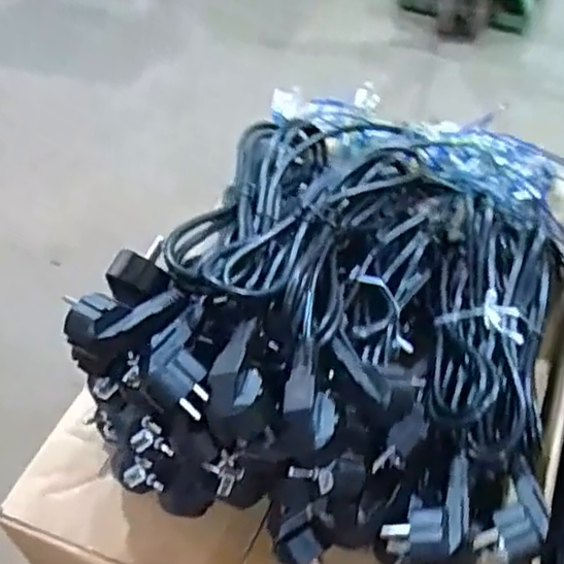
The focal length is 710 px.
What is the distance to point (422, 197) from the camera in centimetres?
66.5

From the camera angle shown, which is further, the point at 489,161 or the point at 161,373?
the point at 489,161

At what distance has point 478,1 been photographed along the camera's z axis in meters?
2.704

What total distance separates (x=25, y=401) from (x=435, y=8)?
1.936 m

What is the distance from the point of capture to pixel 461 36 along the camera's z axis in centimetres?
251.3

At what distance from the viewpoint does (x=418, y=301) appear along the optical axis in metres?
0.659

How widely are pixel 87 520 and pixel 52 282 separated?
5.387 ft

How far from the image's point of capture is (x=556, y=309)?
1.949ft

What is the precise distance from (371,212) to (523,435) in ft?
0.692

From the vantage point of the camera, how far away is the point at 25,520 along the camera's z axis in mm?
486

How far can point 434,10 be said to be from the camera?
2.637 metres

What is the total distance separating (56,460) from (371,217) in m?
0.298

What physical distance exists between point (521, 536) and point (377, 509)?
0.088 metres

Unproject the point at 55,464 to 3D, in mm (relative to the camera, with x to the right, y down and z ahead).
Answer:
(-162, 132, 515)

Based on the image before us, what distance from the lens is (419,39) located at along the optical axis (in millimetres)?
2578

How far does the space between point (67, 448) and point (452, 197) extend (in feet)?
1.314

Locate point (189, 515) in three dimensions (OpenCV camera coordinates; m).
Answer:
(-0.063, 0.161, 0.482)

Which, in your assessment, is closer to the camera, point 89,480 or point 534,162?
point 89,480

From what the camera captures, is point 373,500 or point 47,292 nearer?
point 373,500

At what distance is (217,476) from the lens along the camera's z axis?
1.523 ft

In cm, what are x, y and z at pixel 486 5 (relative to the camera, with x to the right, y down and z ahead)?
(76.1, -101.3, 268.0)

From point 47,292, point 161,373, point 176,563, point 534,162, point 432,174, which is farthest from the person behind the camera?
point 47,292

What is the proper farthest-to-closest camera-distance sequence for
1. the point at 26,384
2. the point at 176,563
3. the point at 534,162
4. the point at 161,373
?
the point at 26,384 → the point at 534,162 → the point at 176,563 → the point at 161,373
